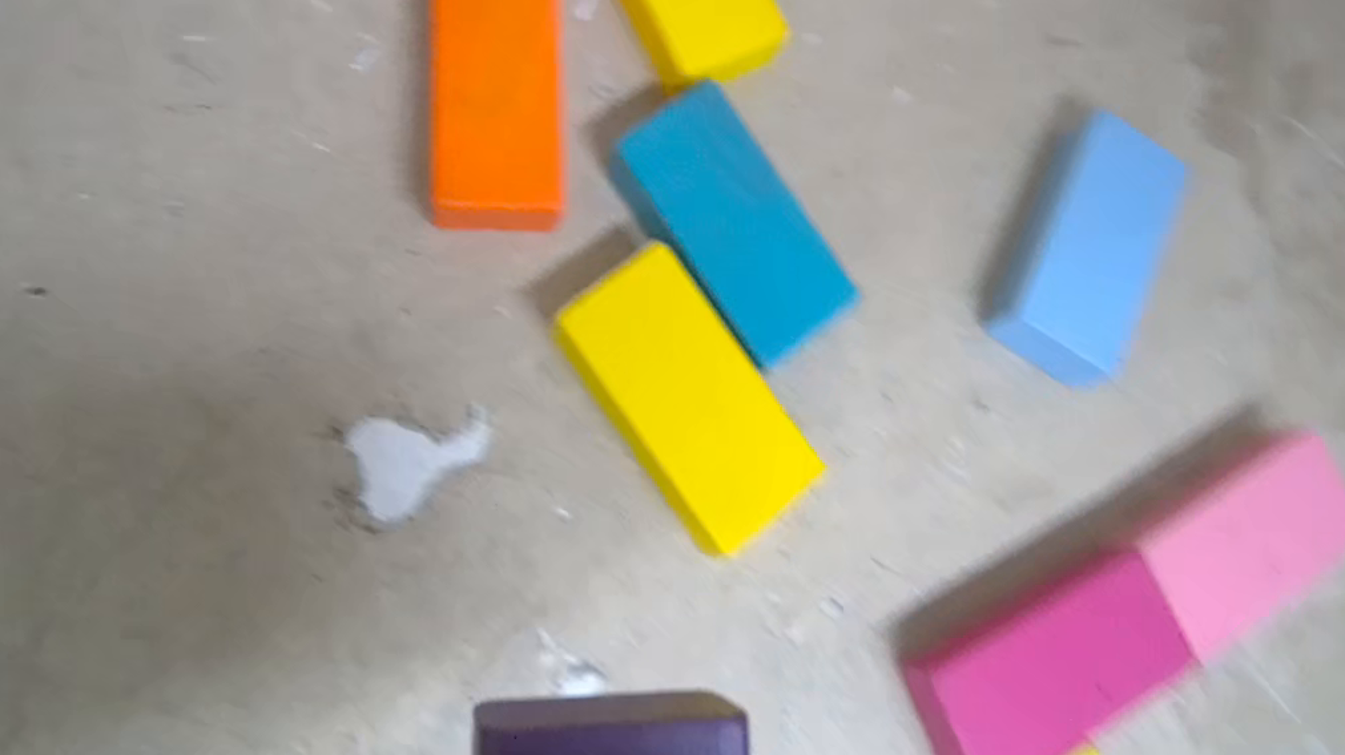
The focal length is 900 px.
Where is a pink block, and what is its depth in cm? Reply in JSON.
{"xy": [1017, 695], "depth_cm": 19.4}
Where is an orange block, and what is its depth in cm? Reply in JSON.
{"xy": [492, 124], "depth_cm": 19.6}
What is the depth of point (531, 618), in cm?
19.3
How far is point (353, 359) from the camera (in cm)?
19.5
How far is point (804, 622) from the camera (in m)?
0.204
